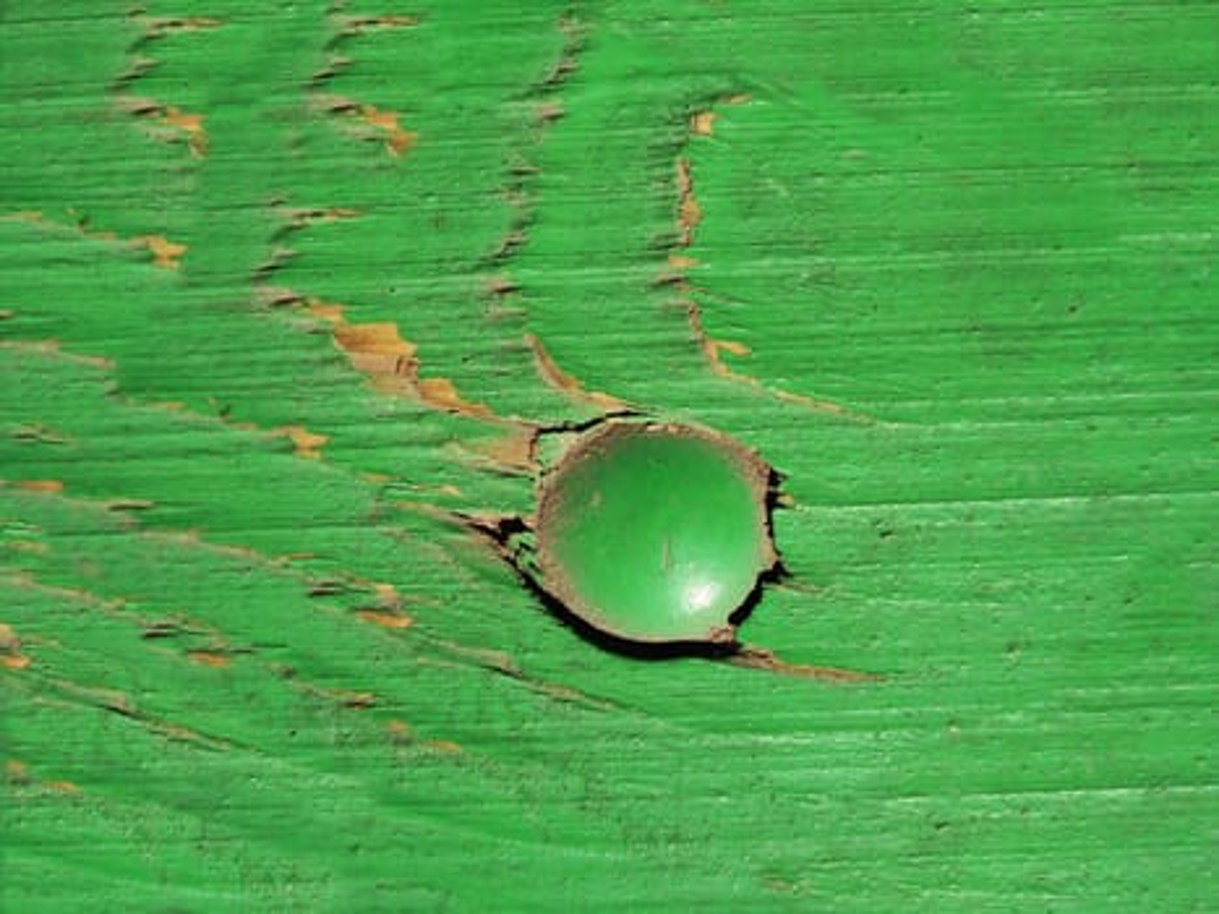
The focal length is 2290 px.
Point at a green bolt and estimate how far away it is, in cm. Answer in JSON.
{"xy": [656, 531], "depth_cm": 19.3}
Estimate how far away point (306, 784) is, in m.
0.197
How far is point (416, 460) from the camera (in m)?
0.195
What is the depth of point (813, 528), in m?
0.195
